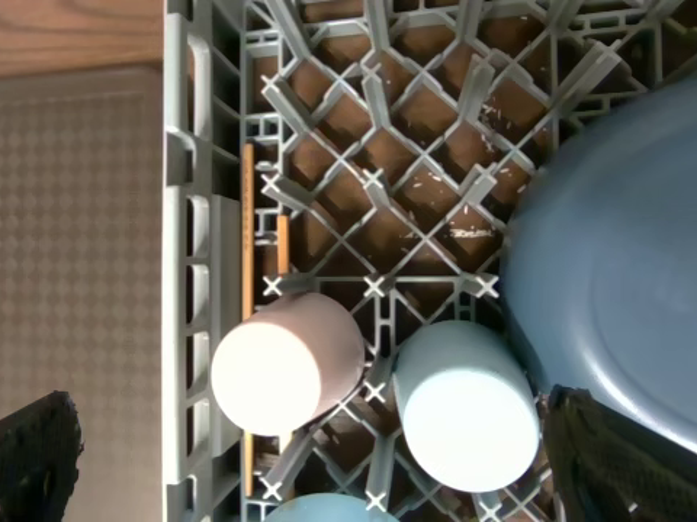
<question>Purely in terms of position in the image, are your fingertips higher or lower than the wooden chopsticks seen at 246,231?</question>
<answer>Lower.</answer>
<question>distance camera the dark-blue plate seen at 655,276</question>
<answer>194 mm.</answer>
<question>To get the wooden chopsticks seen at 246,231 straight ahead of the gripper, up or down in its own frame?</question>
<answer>Down.</answer>
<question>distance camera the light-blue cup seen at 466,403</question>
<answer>205 mm.</answer>
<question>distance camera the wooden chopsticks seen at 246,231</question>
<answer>321 mm.</answer>
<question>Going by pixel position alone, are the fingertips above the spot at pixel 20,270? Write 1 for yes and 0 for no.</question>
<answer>0.</answer>
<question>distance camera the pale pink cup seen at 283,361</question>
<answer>224 mm.</answer>
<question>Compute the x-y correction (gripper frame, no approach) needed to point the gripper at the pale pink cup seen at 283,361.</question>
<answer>Left by 9 mm, down by 66 mm.</answer>
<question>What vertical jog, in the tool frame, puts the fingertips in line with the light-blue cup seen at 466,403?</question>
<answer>Down by 71 mm.</answer>
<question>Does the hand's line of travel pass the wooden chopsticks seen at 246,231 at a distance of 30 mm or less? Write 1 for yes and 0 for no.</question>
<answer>0</answer>
